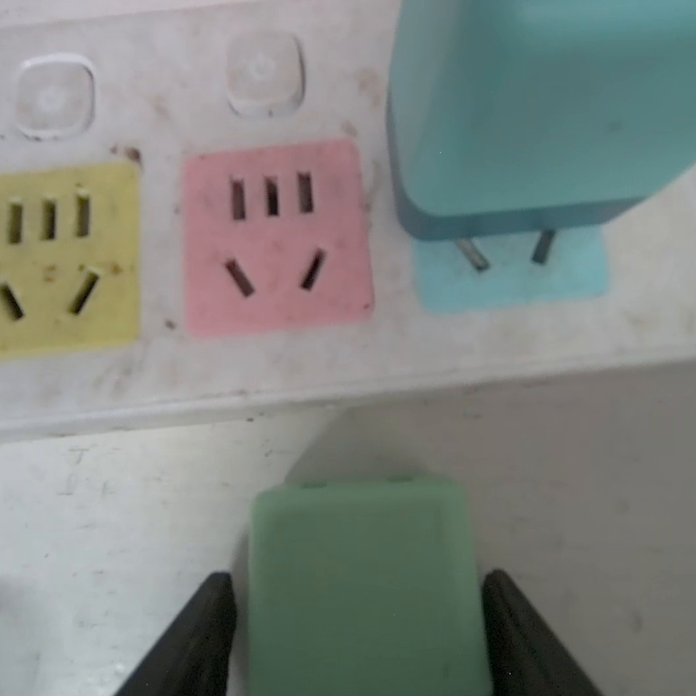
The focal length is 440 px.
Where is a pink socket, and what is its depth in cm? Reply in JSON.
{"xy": [277, 234], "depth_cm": 8.1}
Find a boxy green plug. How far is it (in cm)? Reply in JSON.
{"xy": [362, 603], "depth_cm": 7.6}
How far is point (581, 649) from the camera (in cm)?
9.5
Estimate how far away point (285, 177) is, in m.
0.083
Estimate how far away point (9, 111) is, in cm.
8.7
